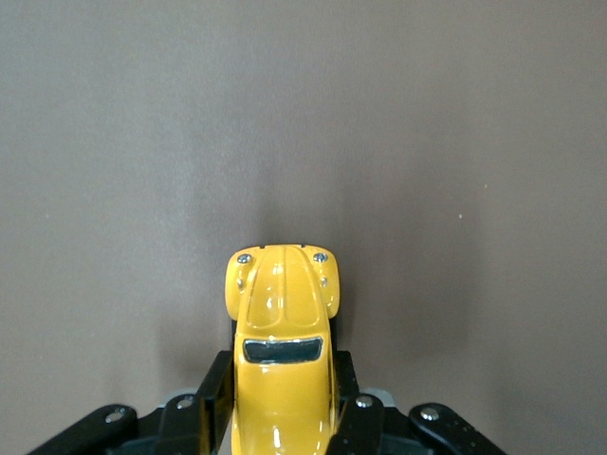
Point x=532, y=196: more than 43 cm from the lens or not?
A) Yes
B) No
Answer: B)
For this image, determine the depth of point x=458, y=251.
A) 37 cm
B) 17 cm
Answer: B)
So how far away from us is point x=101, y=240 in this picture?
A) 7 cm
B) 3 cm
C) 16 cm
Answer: C)
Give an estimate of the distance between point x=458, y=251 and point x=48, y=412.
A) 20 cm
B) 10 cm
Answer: A)
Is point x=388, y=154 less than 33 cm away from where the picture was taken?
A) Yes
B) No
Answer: A)
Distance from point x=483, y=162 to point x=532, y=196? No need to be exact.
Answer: 3 cm
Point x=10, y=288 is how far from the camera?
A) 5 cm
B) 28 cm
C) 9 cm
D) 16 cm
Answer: D)
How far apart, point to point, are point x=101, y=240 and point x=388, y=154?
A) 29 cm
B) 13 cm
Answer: B)
